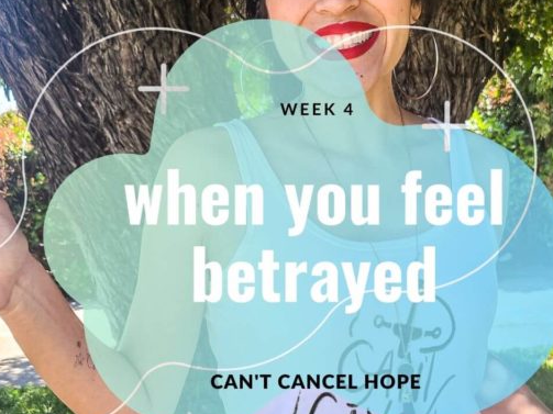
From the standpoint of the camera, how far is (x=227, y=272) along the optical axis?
120cm

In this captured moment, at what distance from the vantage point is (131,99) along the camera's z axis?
241 cm

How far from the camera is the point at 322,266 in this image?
1.26m

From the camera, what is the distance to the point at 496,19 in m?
2.82

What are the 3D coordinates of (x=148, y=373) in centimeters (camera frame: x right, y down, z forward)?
(-19, 24, 120)

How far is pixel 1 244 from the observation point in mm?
1069

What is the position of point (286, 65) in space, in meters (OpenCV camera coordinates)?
(0.02, -0.24, 1.41)

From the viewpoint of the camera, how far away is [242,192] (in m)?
1.22

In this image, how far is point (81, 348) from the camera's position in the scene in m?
1.18

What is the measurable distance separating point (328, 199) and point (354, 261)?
129 mm

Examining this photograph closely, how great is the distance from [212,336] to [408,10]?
2.13 ft

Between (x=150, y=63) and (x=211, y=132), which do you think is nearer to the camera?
(x=211, y=132)

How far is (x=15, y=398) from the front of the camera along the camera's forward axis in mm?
4850

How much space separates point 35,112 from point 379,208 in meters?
1.56

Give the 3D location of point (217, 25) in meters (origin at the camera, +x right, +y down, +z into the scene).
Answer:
(-0.18, -0.56, 2.56)

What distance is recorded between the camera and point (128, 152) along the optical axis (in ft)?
8.33

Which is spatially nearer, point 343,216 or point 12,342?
point 343,216

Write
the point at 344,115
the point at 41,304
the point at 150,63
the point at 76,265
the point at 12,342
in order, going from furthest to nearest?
the point at 12,342, the point at 76,265, the point at 150,63, the point at 344,115, the point at 41,304

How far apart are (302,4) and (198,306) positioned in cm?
52

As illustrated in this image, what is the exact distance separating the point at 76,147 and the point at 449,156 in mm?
1522

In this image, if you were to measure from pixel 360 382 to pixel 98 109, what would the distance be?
4.93 feet

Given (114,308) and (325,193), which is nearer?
(325,193)

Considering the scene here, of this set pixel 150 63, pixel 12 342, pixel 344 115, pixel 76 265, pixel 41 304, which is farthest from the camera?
pixel 12 342
